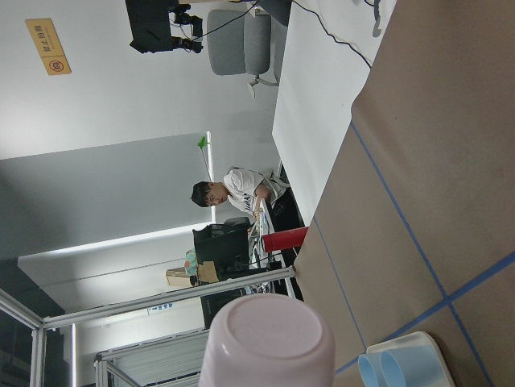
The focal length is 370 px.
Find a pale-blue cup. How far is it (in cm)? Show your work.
Location: (414, 366)
Edges: (382, 371), (440, 363)
Span in the image = √((440 - 382)² + (371 - 363)²) = 59 px
Actual span ≈ 9.9 cm
Distance from the camera = focal length · actual span / span in the image = 370 · 9.9 / 59 = 62.1 cm
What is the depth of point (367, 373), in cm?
74.7
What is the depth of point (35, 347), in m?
1.203
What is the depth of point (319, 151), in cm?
127.0
